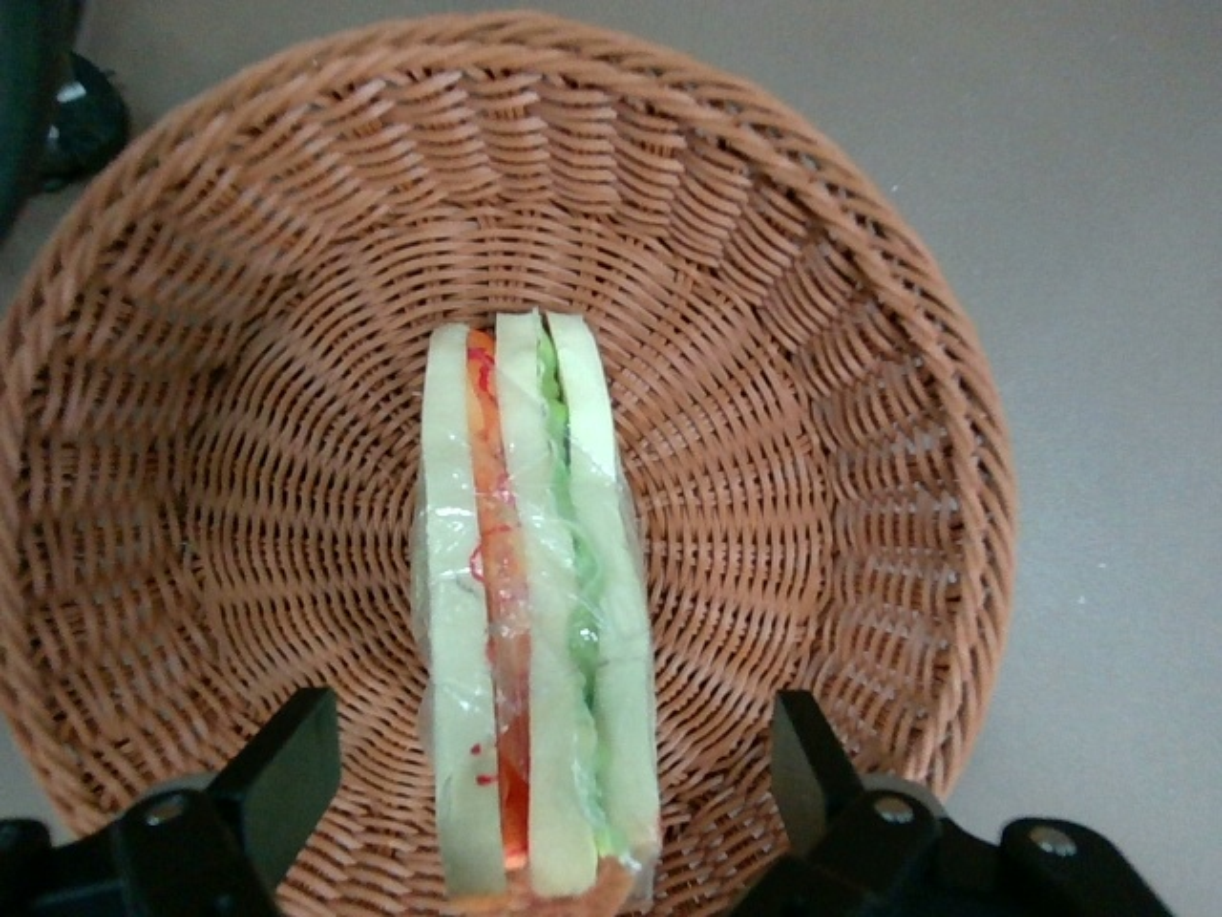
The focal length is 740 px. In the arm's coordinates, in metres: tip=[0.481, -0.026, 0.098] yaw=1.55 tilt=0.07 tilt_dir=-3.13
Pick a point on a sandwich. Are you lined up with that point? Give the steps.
Sandwich: at (535, 575)
Going straight down, the gripper lands at: (561, 705)
Offset right in the picture ≈ -0.006 m
Offset up in the picture ≈ 0.028 m
Picture right, in the arm's axes = (cos(yaw), sin(yaw)) = (cos(1.55), sin(1.55)) = (0.021, 1.000)
Picture up, in the arm's axes = (-sin(yaw), cos(yaw)) = (-1.000, 0.021)
Move = offset right × picture right + offset up × picture up = -0.006 × (0.021, 1.000) + 0.028 × (-1.000, 0.021) = (-0.028, -0.005) m
New position = tip + move = (0.481, -0.026) + (-0.028, -0.005) = (0.453, -0.031) m
Distance to move = √((-0.028)² + (-0.005)²) = 0.028 m
Lined up (within 0.02 m)? 0.028 ≥ 0.02, so no
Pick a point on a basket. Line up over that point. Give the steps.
Basket: at (230, 383)
Going straight down, the gripper lands at: (561, 705)
Offset right in the picture ≈ -0.115 m
Offset up in the picture ≈ 0.074 m
Picture right, in the arm's axes = (cos(yaw), sin(yaw)) = (cos(1.55), sin(1.55)) = (0.021, 1.000)
Picture up, in the arm's axes = (-sin(yaw), cos(yaw)) = (-1.000, 0.021)
Move = offset right × picture right + offset up × picture up = -0.115 × (0.021, 1.000) + 0.074 × (-1.000, 0.021) = (-0.076, -0.113) m
New position = tip + move = (0.481, -0.026) + (-0.076, -0.113) = (0.405, -0.139) m
Distance to move = √((-0.076)² + (-0.113)²) = 0.136 m
Lined up already (within 0.02 m)? 0.136 ≥ 0.02, so no
